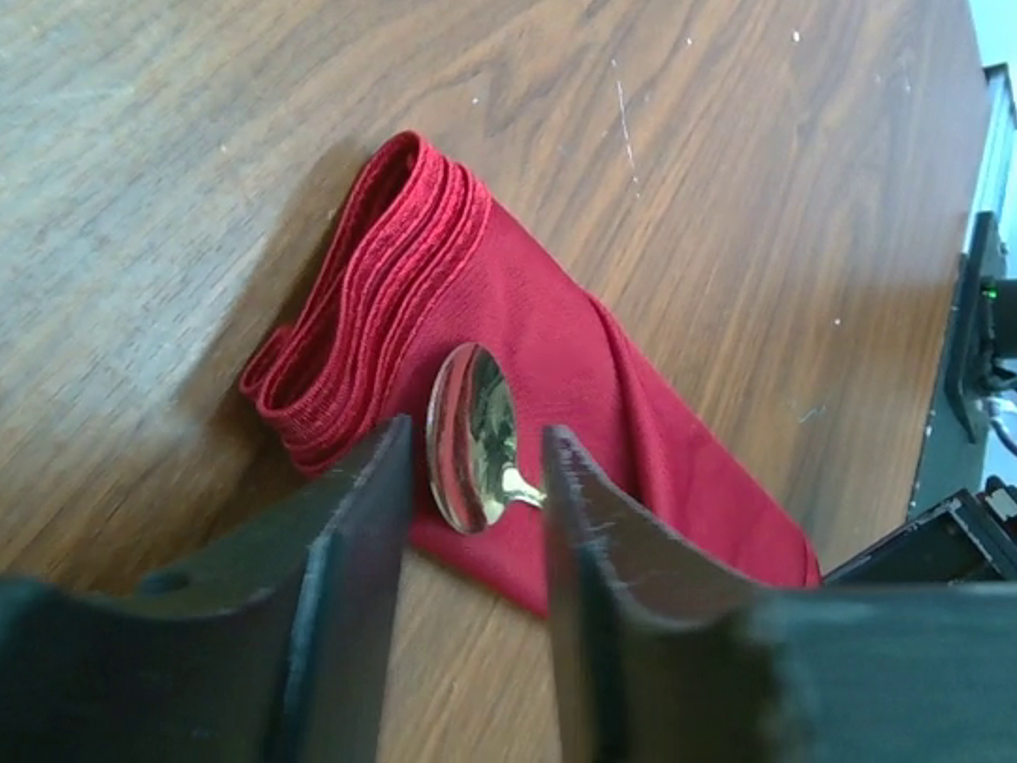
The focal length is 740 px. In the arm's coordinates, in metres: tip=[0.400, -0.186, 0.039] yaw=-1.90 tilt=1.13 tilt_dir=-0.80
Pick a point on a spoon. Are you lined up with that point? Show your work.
Spoon: at (474, 472)
Spot straight below the gripper: (462, 437)
Error right in the picture: about 0.004 m
Error up in the picture: about -0.007 m
Picture right, in the arm's axes = (cos(yaw), sin(yaw)) = (cos(-1.90), sin(-1.90)) = (-0.323, -0.946)
Picture up, in the arm's axes = (-sin(yaw), cos(yaw)) = (0.946, -0.323)
Move = error right * picture right + error up * picture up = 0.004 * (-0.323, -0.946) + (-0.007) * (0.946, -0.323) = (-0.008, -0.002) m
New position = tip + move = (0.400, -0.186) + (-0.008, -0.002) = (0.392, -0.188) m
Length of the move = sqrt((-0.008)^2 + (-0.002)^2) = 0.008 m
Lined up (within 0.02 m)? 0.008 < 0.02, so yes
